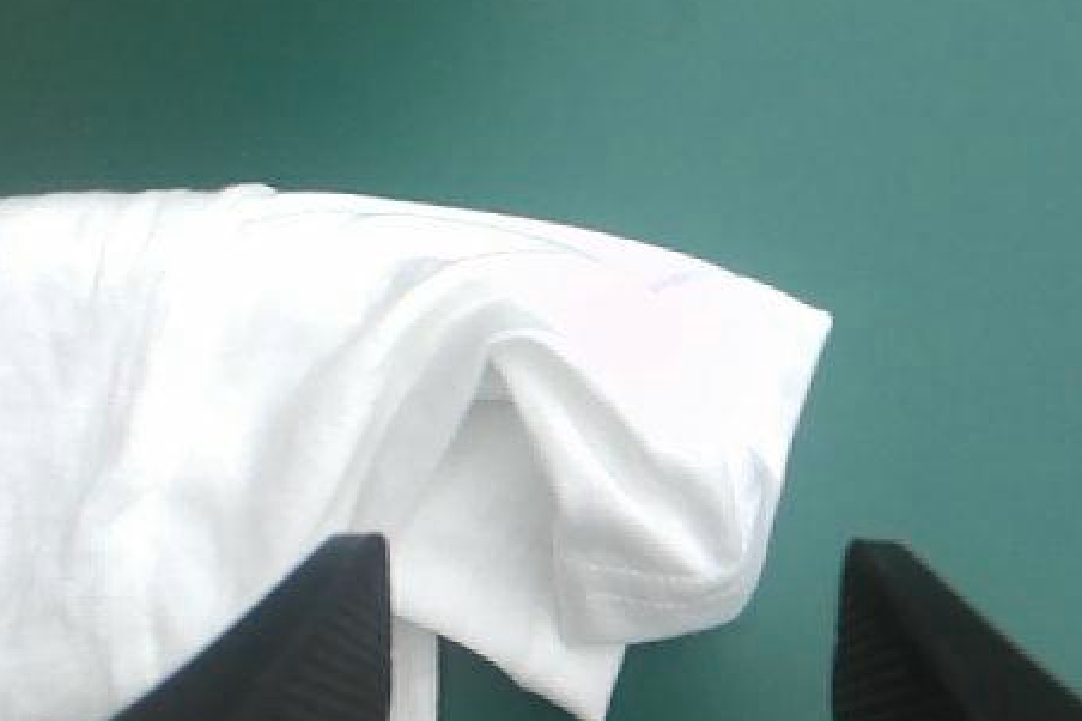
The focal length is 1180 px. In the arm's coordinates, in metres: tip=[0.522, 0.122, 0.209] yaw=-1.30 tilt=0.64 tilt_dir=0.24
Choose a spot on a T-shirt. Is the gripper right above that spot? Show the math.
T-shirt: pixel (118, 403)
Going straight down, the gripper lands at: (596, 632)
Gap right in the image ~ -0.094 m
Gap up in the image ~ 0.043 m
Image right, in the arm's axes = (cos(yaw), sin(yaw)) = (cos(-1.30), sin(-1.30)) = (0.267, -0.964)
Image up, in the arm's axes = (-sin(yaw), cos(yaw)) = (0.964, 0.267)
Move = gap right * image right + gap up * image up = -0.094 * (0.267, -0.964) + 0.043 * (0.964, 0.267) = (0.016, 0.102) m
Target = tip + move = (0.522, 0.122) + (0.016, 0.102) = (0.538, 0.224) m
Distance to move = sqrt(0.016**2 + 0.102**2) = 0.103 m
Lined up (within 0.02 m)? 0.103 >= 0.02, so no
